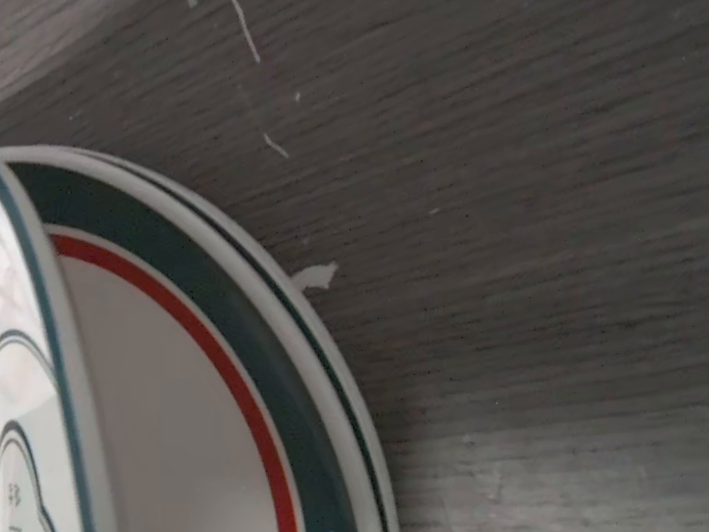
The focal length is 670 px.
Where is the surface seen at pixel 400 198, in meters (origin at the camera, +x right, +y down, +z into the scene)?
(0.007, -0.013, 0.153)

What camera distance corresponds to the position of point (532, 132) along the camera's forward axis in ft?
0.477

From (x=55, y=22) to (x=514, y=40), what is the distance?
11.3 centimetres

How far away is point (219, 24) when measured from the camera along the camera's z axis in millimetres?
159

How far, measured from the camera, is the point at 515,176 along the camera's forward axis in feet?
0.482

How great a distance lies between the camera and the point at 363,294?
0.516 feet

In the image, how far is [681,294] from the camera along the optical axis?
0.143 m

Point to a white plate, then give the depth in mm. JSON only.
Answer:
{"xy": [2, 453], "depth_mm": 135}

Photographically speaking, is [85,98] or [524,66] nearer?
[524,66]

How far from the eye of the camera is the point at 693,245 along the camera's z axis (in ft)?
0.463

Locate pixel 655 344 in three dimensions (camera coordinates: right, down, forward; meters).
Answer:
(0.052, 0.014, 0.145)

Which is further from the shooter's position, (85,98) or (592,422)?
(85,98)

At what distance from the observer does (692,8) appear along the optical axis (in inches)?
5.40

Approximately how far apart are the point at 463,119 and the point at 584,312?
4.2 centimetres

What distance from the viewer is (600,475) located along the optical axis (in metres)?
0.150

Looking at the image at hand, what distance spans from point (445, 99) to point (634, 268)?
46mm
